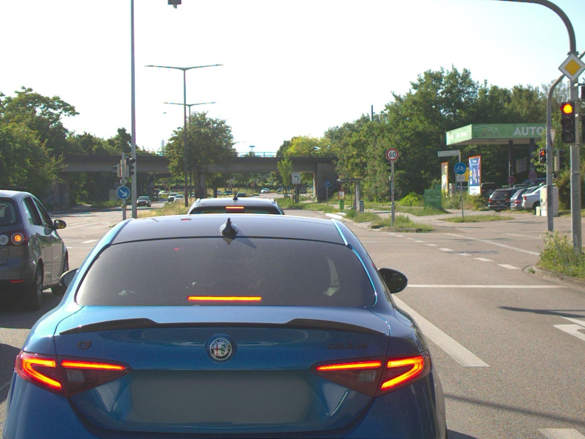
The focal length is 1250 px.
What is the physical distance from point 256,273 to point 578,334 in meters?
10.2

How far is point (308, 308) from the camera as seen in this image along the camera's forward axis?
4.78m

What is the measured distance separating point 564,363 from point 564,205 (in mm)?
49718

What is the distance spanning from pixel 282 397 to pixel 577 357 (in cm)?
812

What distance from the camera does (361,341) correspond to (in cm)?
459

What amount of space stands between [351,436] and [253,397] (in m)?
0.39

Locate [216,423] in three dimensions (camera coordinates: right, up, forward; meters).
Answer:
(-0.28, -0.75, 4.62)

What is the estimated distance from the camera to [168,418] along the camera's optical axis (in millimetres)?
4583

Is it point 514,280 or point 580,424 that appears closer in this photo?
point 580,424

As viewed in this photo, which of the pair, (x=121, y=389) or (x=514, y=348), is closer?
(x=121, y=389)

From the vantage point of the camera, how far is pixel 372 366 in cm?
464

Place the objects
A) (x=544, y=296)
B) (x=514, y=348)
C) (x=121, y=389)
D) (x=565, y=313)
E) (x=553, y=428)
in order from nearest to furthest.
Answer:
(x=121, y=389), (x=553, y=428), (x=514, y=348), (x=565, y=313), (x=544, y=296)

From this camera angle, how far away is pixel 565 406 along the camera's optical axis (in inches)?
360

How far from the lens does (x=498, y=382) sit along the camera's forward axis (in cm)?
1048

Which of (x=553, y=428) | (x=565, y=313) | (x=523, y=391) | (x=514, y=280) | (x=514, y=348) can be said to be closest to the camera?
(x=553, y=428)

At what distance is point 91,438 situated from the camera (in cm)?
464

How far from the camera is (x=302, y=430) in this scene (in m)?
4.63

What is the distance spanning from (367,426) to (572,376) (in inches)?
263

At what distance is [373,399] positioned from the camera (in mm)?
4743

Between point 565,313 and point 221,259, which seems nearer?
point 221,259

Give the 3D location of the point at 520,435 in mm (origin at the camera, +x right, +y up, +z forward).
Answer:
(1470, -1383, 8104)

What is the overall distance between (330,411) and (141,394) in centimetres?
70

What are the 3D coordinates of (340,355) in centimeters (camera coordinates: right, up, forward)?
(17, -50, 461)
